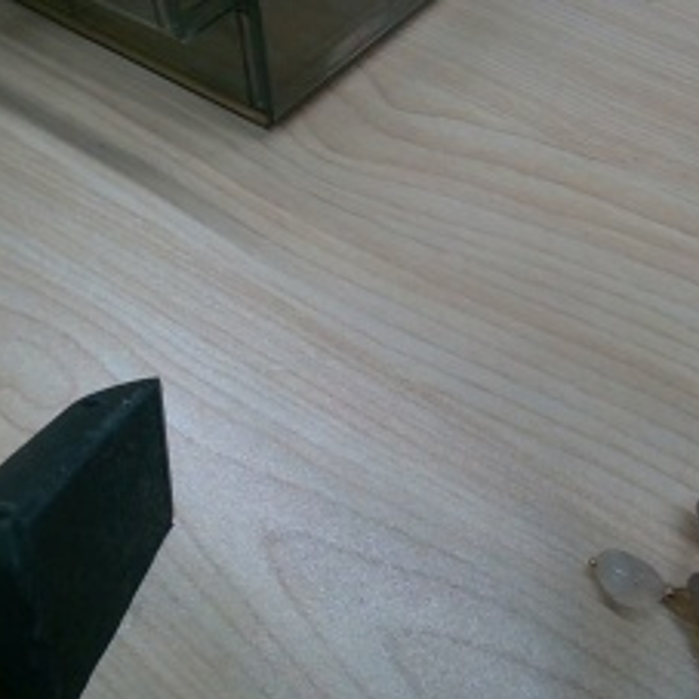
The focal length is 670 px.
Would a ruler show the small bead at (629, 580) as wider than 2.6 centimeters?
A: No B: Yes
Answer:
A: No
